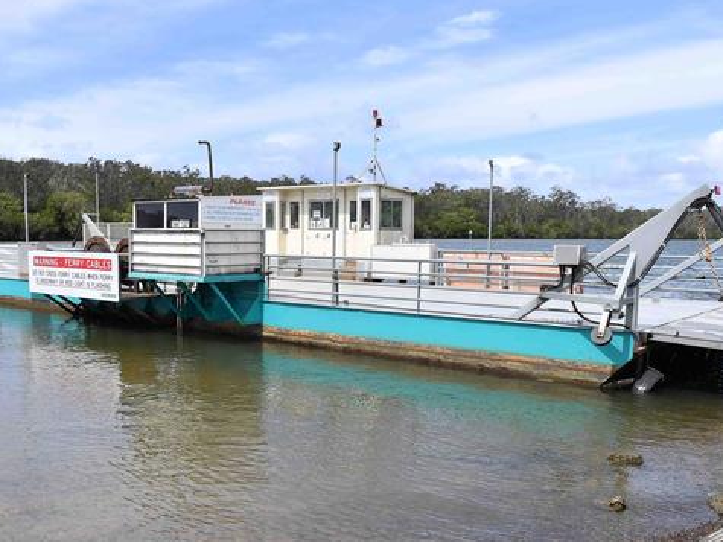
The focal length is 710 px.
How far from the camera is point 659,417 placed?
397 inches

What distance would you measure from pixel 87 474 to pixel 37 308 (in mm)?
16214

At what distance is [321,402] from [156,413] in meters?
2.47

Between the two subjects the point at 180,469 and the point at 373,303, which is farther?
the point at 373,303

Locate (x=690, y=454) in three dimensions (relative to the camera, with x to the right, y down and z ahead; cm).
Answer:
(380, 213, 847)

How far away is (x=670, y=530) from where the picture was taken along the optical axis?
628cm

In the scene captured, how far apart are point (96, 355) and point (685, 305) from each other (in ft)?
40.9

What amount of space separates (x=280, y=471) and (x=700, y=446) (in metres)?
5.04

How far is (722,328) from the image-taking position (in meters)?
12.0

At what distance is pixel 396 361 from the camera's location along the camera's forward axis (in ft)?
45.4

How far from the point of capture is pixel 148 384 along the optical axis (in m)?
12.0

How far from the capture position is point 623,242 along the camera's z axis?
11780 millimetres

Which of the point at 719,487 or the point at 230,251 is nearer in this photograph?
the point at 719,487

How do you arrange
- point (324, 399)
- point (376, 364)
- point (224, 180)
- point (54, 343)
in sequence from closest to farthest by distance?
point (324, 399)
point (376, 364)
point (54, 343)
point (224, 180)

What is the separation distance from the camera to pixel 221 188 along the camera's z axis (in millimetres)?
64554

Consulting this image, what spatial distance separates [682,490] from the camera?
7.26 metres

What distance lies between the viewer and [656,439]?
9.10 m

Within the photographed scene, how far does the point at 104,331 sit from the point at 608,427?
1292 centimetres

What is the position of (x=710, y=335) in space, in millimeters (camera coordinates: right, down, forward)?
(5291, 985, 11137)

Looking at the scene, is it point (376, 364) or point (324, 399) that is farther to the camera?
point (376, 364)

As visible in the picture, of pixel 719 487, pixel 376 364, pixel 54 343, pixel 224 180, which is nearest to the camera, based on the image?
pixel 719 487

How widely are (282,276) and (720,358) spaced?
903 cm

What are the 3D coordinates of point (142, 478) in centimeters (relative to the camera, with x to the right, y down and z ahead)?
(-232, 219, 741)
